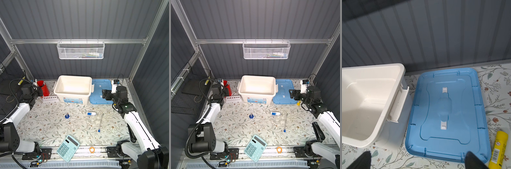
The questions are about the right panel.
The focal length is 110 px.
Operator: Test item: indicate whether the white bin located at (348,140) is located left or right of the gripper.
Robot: To center on the white bin located at (348,140), the arm must translate left.
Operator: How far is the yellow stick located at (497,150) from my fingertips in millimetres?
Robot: Measured from the fingertips, the yellow stick located at (497,150) is 275 mm away.
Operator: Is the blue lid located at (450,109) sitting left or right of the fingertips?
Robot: The side of the gripper that the blue lid located at (450,109) is on is the right.
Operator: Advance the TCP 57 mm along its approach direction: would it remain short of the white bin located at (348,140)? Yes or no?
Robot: Yes
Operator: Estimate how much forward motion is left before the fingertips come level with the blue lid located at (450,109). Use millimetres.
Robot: The axial distance from the jaws to the blue lid located at (450,109) is 260 mm.
